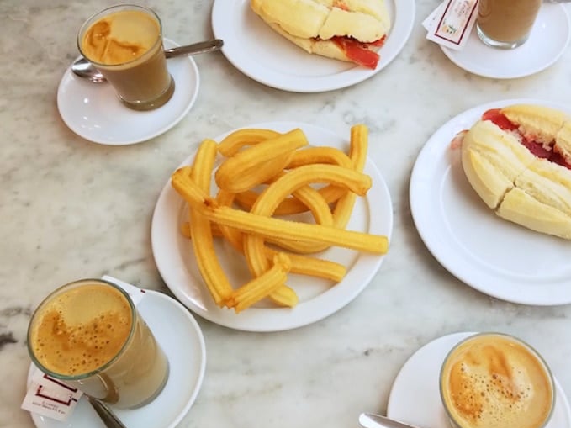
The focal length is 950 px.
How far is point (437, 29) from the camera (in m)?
0.901
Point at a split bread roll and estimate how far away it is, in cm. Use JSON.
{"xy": [546, 174], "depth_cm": 76.9}
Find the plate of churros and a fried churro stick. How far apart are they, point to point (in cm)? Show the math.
Plate of churros: pixel (272, 226), depth ≈ 72.7 cm
Fried churro stick: pixel (274, 224), depth ≈ 72.9 cm
Gap across the image ≈ 0.2 cm
Depth gap = 72.9 - 72.7 = 0.2 cm
Distance = √(gap across the image² + depth gap²) = √(0.2² + 0.2²) = 0.3 cm
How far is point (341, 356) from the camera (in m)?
0.743
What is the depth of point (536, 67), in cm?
87.5
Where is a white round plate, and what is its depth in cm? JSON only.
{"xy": [237, 270], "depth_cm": 77.2}
